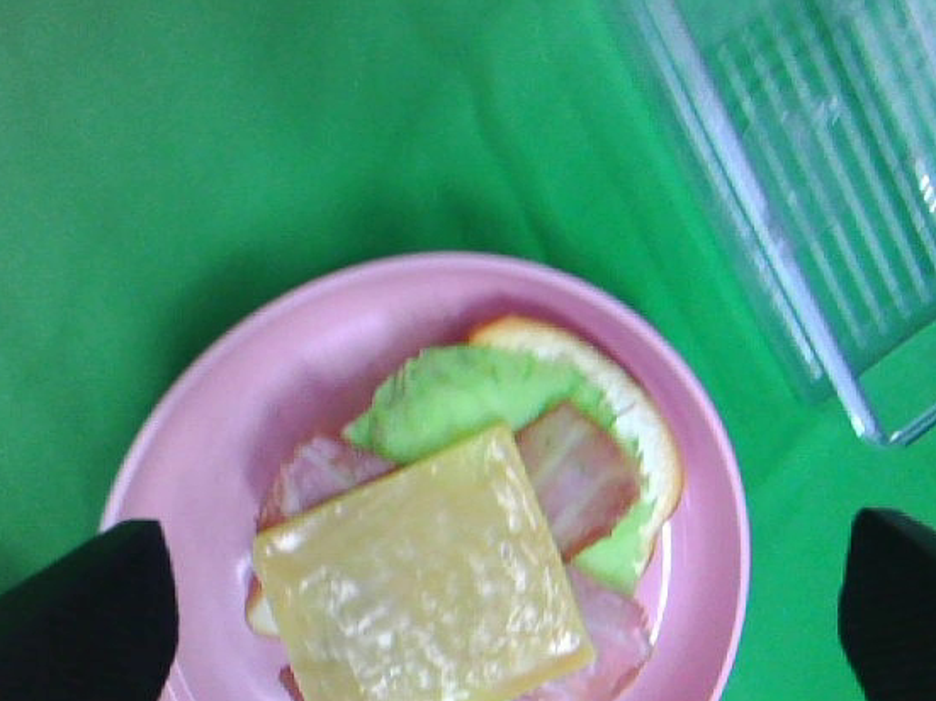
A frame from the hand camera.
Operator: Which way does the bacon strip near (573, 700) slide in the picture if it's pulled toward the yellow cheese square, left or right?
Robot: Left.
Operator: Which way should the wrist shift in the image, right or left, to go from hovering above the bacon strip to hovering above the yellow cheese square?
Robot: Left.
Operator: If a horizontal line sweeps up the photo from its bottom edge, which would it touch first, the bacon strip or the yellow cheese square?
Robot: The bacon strip.
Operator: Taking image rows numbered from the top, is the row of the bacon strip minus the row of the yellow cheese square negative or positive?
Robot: Positive.
